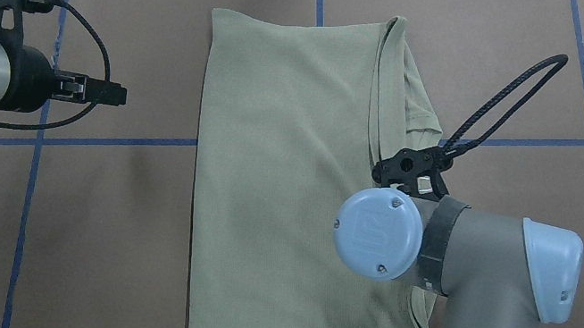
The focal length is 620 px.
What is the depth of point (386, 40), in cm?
93.5
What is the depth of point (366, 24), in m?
0.958
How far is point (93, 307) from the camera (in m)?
0.814
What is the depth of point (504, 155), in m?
0.895
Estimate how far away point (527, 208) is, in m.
0.868
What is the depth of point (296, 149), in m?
0.883
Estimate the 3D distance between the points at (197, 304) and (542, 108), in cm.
56.9
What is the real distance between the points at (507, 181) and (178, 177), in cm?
46.6
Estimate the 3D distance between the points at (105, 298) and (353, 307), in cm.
32.4
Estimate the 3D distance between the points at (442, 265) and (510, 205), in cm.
40.0
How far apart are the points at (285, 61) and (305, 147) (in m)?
0.148
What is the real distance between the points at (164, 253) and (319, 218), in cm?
21.2
